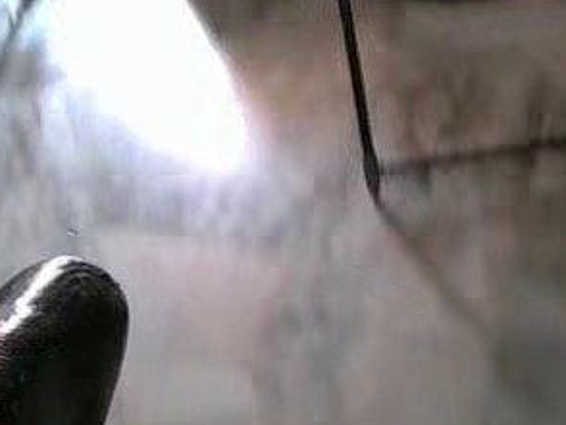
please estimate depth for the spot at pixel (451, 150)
119.6 cm
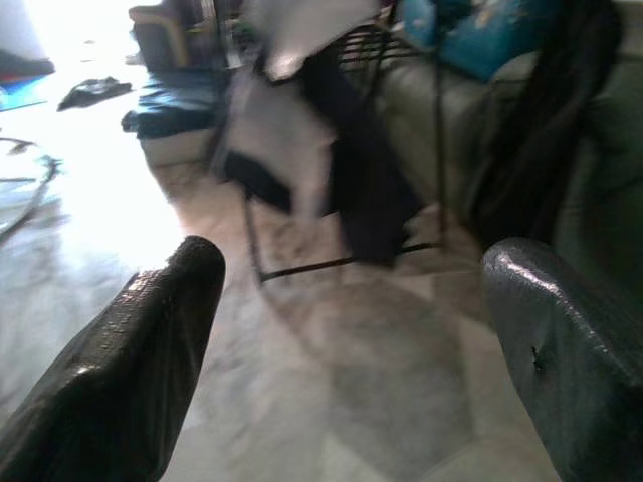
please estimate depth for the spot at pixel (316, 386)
88.7 cm
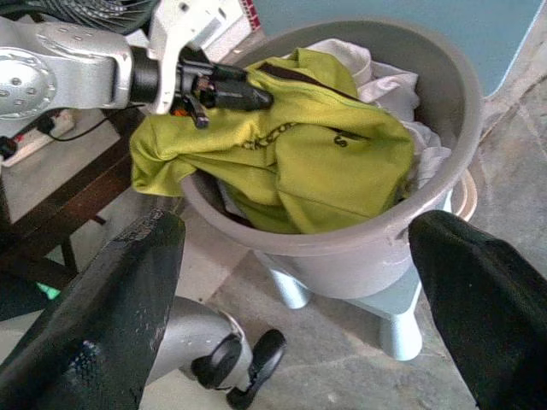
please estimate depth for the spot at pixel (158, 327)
8.2 cm
